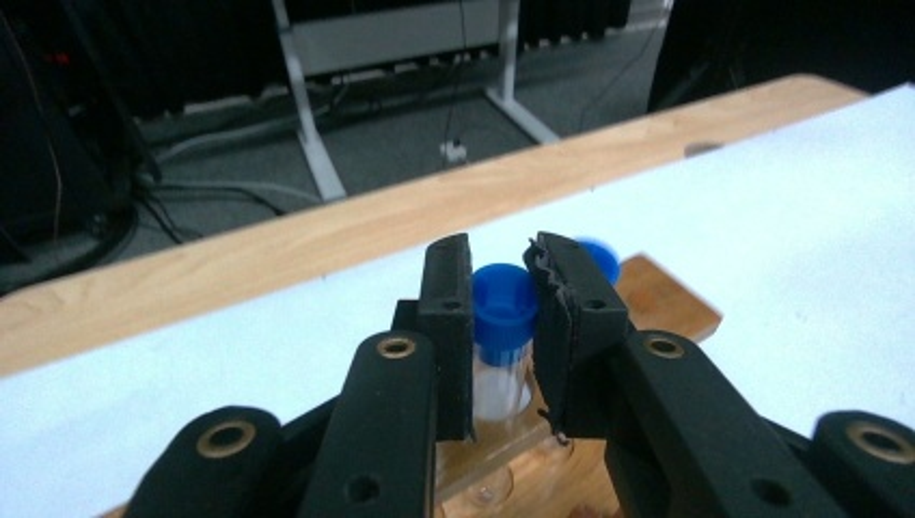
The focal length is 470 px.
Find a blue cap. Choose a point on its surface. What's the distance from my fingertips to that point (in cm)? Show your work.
Where the fingertips would meet: at (500, 286), depth ≈ 11.2 cm
Blue cap: at (503, 285), depth ≈ 9.4 cm
Forward = object depth - fingertip depth = 9.4 - 11.2 = -1.8 cm
Right of the fingertips ≈ -0.1 cm
Down from the fingertips ≈ -0.1 cm
Straight-line distance = sqrt(forward^2 + right^2 + down^2) = sqrt((-1.8)^2 + (-0.1)^2 + (-0.1)^2) = 1.8 cm
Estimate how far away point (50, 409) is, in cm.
21.7
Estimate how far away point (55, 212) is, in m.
1.092
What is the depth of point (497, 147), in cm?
155.6
